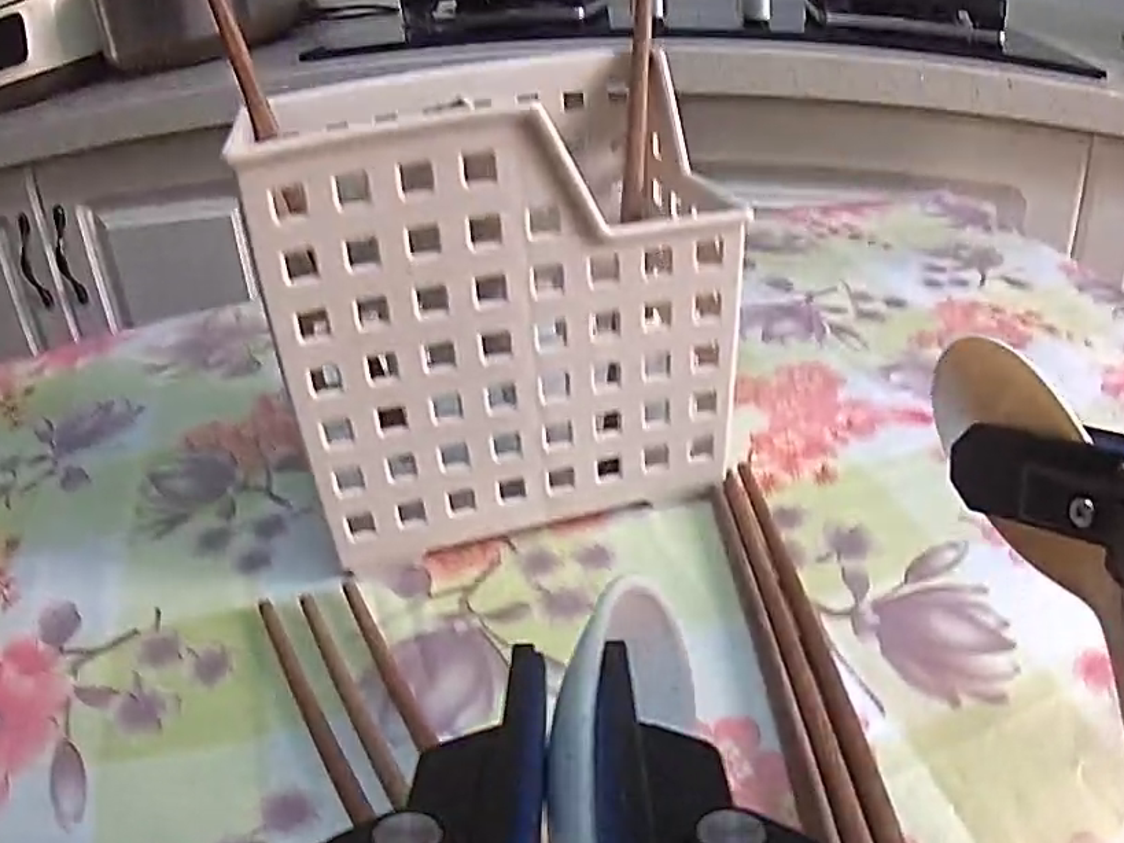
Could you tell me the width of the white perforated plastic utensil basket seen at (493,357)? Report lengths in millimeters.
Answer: Looks like 143 mm.
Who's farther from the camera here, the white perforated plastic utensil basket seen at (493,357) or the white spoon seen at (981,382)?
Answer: The white perforated plastic utensil basket, I'd say.
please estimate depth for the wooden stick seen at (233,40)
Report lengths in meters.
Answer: Looks like 0.243 m.
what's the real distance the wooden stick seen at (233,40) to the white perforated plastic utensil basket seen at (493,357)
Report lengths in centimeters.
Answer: Somewhere around 14.3 cm.
